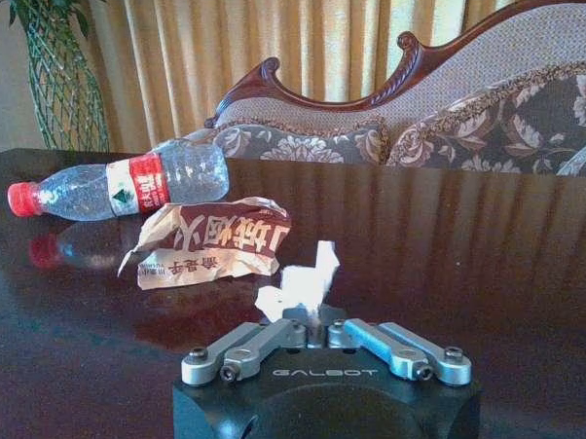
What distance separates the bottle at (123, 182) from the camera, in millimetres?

366 millimetres.

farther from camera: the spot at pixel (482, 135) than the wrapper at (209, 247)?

yes

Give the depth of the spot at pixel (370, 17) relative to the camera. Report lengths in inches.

About 76.1 inches.

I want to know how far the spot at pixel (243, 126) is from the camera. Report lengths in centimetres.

Depth: 152.9 centimetres.

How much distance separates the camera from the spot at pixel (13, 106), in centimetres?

Looks like 240.9 centimetres.

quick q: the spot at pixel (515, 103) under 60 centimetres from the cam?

no

